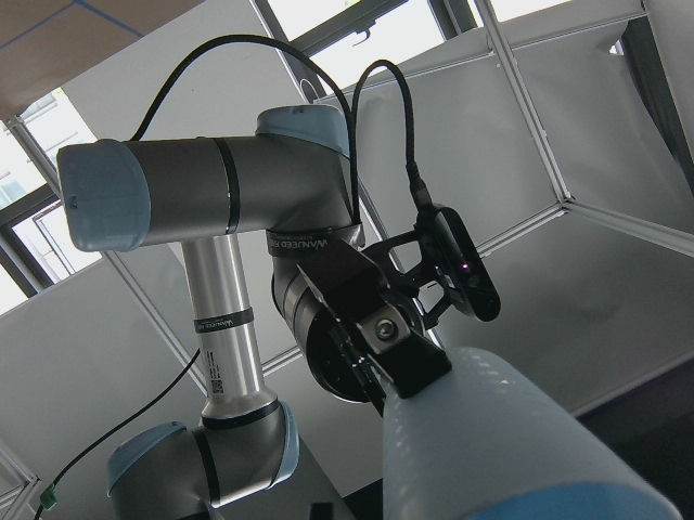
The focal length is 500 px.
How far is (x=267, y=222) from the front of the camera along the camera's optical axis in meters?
0.409

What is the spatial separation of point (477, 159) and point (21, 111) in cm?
206.3

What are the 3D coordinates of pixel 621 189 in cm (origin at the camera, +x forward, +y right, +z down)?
(288.9, 157.3, -42.5)

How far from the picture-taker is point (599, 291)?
2.992m

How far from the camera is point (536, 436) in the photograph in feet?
0.389

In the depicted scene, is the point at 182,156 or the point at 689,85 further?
the point at 689,85

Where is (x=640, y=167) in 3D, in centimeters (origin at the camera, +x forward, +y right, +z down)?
(287.1, 167.0, -54.6)

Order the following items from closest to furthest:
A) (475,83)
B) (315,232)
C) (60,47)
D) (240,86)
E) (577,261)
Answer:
1. (315,232)
2. (60,47)
3. (240,86)
4. (475,83)
5. (577,261)

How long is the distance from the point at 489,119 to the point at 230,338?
237.7cm

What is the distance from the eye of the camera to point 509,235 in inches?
57.05

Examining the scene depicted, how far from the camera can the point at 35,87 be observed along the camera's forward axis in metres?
1.112

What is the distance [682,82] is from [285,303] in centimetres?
300.5

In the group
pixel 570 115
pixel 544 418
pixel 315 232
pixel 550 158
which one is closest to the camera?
pixel 544 418

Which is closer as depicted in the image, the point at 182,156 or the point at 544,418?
the point at 544,418

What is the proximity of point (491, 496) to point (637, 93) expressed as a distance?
3.238 meters

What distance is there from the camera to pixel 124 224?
1.084ft

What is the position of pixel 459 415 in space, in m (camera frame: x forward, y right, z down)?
(0.139, 0.031, 0.042)

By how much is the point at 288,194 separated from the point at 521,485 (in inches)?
12.74

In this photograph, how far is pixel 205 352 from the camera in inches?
22.14

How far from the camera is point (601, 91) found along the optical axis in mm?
2740

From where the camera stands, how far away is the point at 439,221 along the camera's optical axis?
0.333 metres

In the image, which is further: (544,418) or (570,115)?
(570,115)

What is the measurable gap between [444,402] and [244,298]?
1.431 feet
